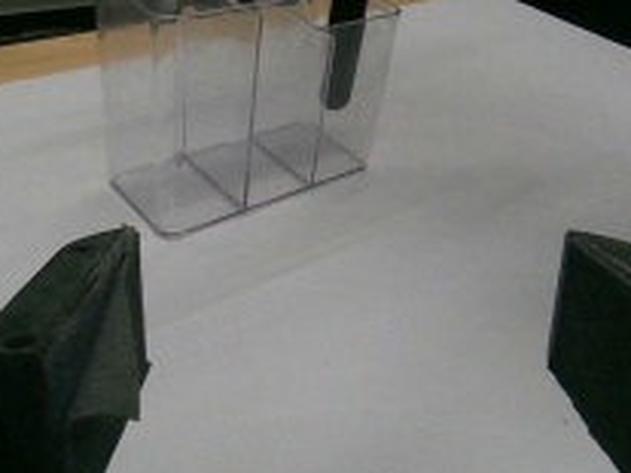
Measured from the camera, the spot at (504, 132) is 42.3 cm away.
The estimated depth of the spot at (611, 157) from the camera is 41.8 cm.
From the lens, the spot at (294, 38) is about 27.4 cm away.
Seen from the camera, of the spot at (626, 175) and the spot at (297, 328) the further one is the spot at (626, 175).
The distance of the spot at (294, 38) from the spot at (297, 328) is about 11.8 cm.
Looking through the camera, the spot at (193, 370) is about 23.6 cm away.
The distance from the camera to the spot at (111, 50) is 27.1 cm.
